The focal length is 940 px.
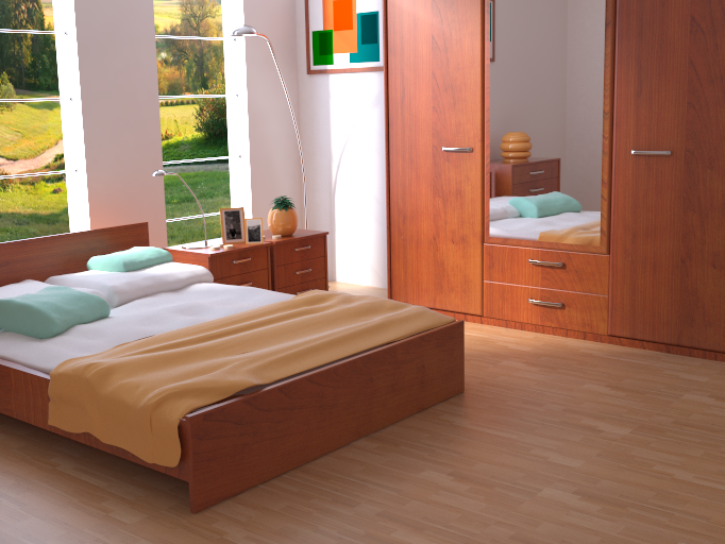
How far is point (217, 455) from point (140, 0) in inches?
124

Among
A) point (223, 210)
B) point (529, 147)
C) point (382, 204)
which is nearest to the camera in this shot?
point (529, 147)

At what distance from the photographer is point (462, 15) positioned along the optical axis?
4.71 m

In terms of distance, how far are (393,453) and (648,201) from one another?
1.85 m

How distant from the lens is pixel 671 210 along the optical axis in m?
4.20

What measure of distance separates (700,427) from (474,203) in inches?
72.1

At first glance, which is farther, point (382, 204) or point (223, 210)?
point (382, 204)

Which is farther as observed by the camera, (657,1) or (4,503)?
(657,1)

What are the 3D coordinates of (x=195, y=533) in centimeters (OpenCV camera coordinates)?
(-46, 73, 261)

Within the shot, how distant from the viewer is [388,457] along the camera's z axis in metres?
3.14

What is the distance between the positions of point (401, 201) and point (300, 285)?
73 cm

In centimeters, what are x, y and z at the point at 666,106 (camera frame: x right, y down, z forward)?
(132, -72, 415)

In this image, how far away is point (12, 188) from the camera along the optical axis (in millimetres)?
6763

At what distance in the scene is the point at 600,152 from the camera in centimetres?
436

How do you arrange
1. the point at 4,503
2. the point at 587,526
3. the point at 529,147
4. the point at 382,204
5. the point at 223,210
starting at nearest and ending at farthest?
the point at 587,526 < the point at 4,503 < the point at 529,147 < the point at 223,210 < the point at 382,204

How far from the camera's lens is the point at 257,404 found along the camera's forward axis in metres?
2.89

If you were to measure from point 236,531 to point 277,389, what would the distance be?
50 cm

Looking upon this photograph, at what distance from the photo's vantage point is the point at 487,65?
4666 mm

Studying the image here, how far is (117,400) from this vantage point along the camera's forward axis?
9.47ft

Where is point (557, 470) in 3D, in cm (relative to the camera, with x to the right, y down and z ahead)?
(62, 63, 301)

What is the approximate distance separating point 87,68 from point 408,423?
2.66 m

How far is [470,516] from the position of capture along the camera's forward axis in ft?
8.83

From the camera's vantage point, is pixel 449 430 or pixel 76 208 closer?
pixel 449 430
